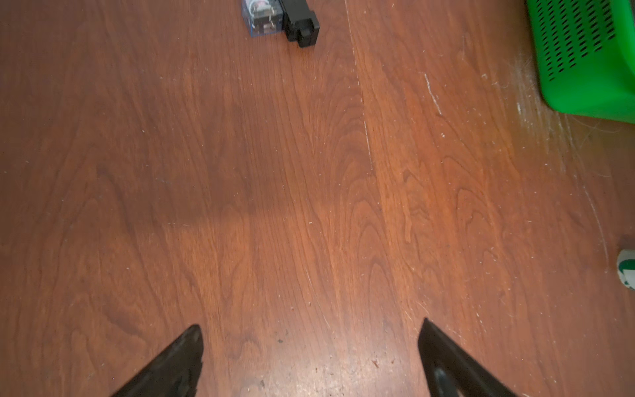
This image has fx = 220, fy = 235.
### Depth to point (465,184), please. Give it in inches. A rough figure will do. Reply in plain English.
The distance between the lens and point (465,184) is 11 in.

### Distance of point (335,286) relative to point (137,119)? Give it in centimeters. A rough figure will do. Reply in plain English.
The straight-line distance between point (137,119) and point (335,286) is 23 cm.

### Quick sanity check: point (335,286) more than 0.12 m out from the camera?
yes

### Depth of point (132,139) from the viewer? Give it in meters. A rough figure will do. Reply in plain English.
From the lens, point (132,139) is about 0.19 m away.

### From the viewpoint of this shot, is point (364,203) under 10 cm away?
no

